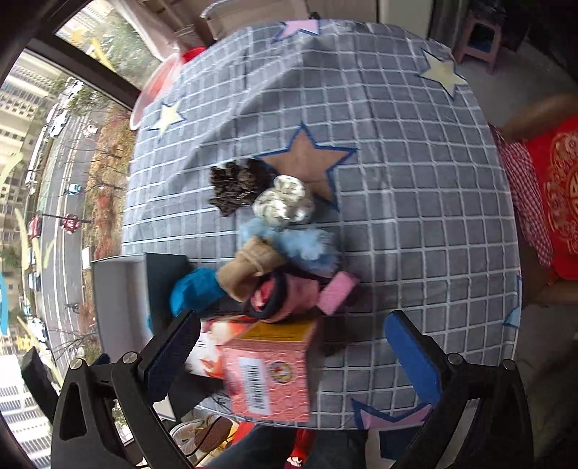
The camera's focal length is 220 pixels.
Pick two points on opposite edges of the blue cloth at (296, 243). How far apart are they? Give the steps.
Actual size ≈ 13.0 cm
Edge pixels: (242, 224), (337, 258)
Size in the image = √((337 − 242)² + (258 − 224)²) = 101 px
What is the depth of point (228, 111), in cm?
35.0
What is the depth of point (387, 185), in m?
0.282
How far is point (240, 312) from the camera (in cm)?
32.3
